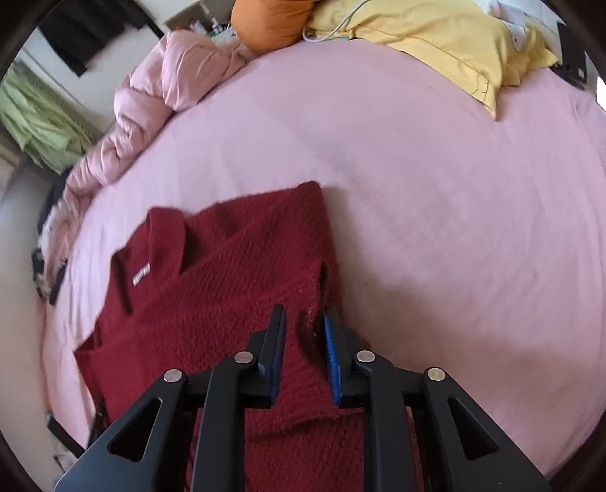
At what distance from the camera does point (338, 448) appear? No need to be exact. 123 mm.
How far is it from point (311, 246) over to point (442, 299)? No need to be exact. 120 mm.
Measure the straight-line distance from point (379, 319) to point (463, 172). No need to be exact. 199 mm.
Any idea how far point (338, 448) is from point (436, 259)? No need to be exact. 174 mm.
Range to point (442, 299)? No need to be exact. 163 mm.
